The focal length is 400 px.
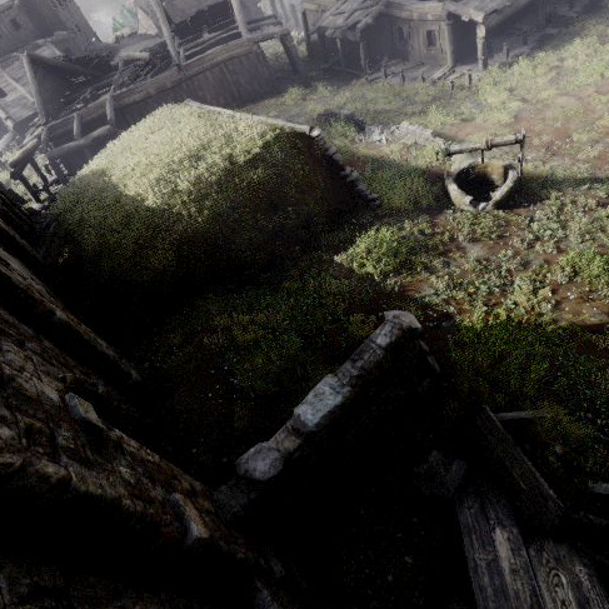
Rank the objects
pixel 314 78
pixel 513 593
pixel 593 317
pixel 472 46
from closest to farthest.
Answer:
pixel 513 593 < pixel 593 317 < pixel 472 46 < pixel 314 78

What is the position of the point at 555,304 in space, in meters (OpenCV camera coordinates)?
(5.38, 0.00, 8.43)

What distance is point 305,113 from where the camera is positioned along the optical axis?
22207 millimetres

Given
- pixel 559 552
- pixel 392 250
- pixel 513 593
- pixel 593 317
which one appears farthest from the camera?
pixel 392 250

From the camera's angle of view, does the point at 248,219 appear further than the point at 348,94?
No

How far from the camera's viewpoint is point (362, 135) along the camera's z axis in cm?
1775

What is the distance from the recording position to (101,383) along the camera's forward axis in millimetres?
6901

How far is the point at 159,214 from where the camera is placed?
10770 mm

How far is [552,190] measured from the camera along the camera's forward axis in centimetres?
1162

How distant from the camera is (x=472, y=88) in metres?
20.1

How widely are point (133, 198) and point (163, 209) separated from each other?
1.06 meters

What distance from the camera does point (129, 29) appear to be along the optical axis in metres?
54.7

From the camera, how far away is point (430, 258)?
10396 millimetres

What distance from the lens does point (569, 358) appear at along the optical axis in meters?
7.34

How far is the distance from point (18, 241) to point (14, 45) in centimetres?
4691

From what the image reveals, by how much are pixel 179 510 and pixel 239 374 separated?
4.75 m

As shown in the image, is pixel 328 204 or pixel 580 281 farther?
pixel 328 204

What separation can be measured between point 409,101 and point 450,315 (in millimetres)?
15768

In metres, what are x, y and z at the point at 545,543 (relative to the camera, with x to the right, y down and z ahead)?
(3.11, 3.07, 5.14)

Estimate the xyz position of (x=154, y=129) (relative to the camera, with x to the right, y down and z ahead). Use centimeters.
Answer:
(-526, -617, 1407)

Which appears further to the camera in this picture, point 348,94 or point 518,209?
point 348,94

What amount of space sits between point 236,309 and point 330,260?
3056mm

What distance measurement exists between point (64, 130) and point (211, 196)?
812 inches
